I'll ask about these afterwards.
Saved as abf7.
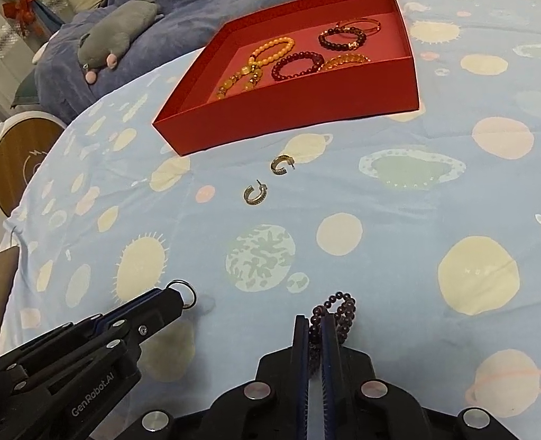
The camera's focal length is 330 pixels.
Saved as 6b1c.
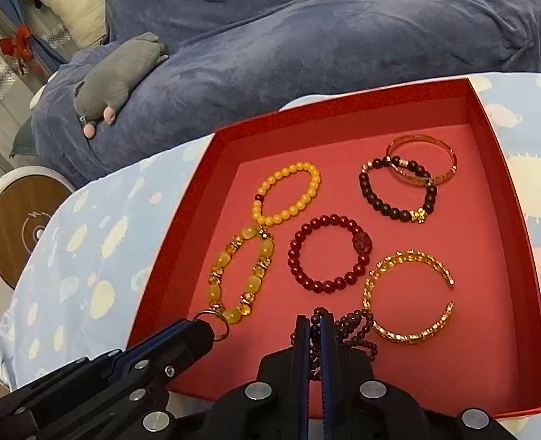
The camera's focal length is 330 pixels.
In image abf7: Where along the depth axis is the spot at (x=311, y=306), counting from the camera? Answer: That's 18.2 cm.
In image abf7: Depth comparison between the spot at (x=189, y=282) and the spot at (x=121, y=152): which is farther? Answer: My answer is the spot at (x=121, y=152).
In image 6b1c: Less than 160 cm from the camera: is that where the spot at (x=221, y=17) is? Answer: yes
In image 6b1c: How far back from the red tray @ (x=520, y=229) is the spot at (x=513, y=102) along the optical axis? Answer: The spot at (x=513, y=102) is farther by 10.6 cm.
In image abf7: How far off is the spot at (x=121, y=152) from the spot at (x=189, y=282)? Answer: It's about 27.4 cm.
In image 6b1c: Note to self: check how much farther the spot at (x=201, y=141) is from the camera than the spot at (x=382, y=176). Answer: Something like 19.3 cm.
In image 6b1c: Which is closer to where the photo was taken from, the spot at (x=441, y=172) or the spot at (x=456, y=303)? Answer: The spot at (x=456, y=303).
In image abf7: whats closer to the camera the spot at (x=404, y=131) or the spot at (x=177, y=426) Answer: The spot at (x=177, y=426), by the look of it.
